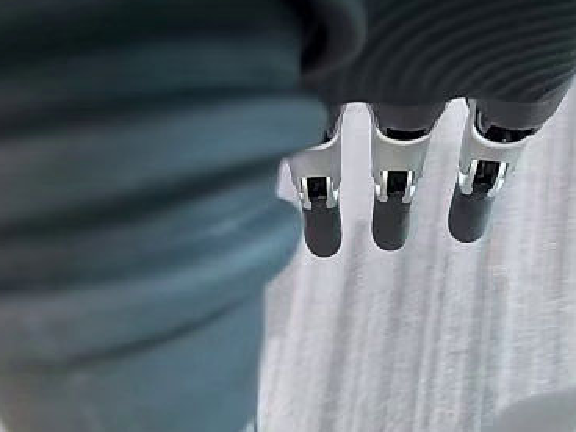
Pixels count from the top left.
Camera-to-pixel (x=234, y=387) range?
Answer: 0.063 m
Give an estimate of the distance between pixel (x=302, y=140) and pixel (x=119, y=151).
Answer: 0.023 m
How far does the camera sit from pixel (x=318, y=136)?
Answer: 0.069 m
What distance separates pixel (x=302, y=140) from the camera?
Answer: 0.065 m
